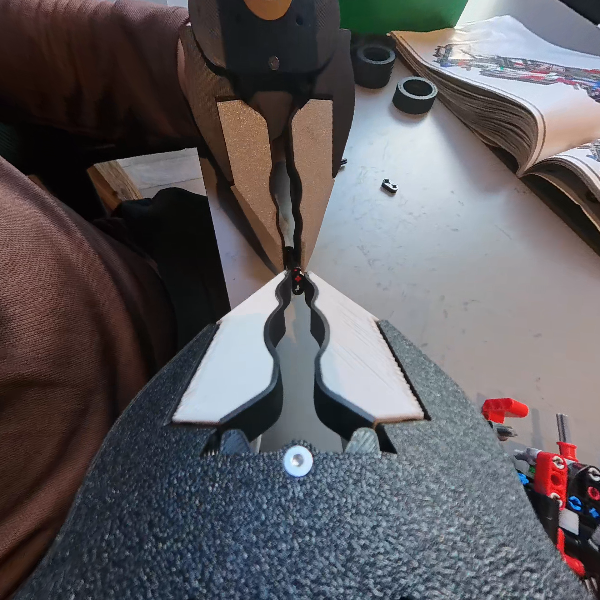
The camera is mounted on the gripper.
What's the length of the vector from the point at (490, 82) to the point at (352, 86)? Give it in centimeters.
Around 20.7 cm.
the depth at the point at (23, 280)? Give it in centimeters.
I'd estimate 14.5 cm.
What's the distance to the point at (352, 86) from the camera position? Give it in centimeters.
14.3 cm.
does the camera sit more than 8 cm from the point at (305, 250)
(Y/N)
Y
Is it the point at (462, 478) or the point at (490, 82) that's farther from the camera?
Looks like the point at (490, 82).
